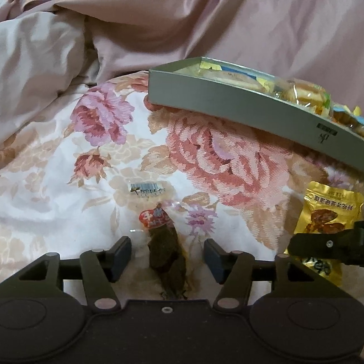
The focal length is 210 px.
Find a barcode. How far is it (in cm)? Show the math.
Pixel: (147, 190)
Edges: (130, 189), (164, 189)
Span in pixels = 164 − 130 = 34 px
Real span ≈ 3.4 cm
Distance = focal length × real span / span in pixels = 210 × 3.4 / 34 = 21.0 cm
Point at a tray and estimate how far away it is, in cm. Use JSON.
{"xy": [235, 98], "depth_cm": 16.7}
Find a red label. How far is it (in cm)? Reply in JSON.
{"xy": [154, 217], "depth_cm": 17.6}
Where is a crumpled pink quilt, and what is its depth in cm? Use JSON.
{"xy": [11, 84], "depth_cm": 18.1}
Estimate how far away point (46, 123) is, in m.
0.266
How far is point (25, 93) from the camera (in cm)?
20.8
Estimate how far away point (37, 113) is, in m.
0.248
